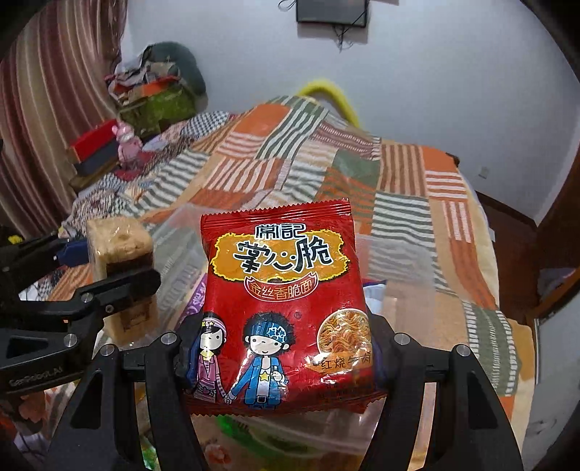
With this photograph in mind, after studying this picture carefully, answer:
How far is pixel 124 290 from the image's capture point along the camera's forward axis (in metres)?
0.092

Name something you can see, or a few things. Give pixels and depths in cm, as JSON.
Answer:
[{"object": "rice cake", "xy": [120, 246], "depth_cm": 9.5}, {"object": "red crispy-noodle snack packet", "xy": [279, 301], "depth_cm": 9.2}]

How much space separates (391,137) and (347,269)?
1.515m

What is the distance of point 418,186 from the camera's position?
43.1 cm

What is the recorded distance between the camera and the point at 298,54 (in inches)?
40.12

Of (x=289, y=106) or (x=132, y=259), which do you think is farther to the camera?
(x=289, y=106)

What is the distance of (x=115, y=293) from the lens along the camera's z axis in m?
0.086

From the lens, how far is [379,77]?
0.978 metres

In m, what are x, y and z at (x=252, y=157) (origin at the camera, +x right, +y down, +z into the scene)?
(-0.074, -0.201, 0.515)

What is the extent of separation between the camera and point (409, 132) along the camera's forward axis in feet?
3.846

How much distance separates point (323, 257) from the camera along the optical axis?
0.104 meters

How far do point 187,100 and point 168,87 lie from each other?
20.8 centimetres

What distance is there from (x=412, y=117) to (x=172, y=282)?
1519mm

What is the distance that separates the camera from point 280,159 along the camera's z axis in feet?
1.574

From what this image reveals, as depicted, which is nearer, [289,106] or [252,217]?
[252,217]

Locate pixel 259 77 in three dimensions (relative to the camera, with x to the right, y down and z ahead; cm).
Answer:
(-16.1, -109.1, 120.4)

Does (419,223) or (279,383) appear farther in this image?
(419,223)

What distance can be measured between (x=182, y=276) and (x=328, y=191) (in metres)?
0.311
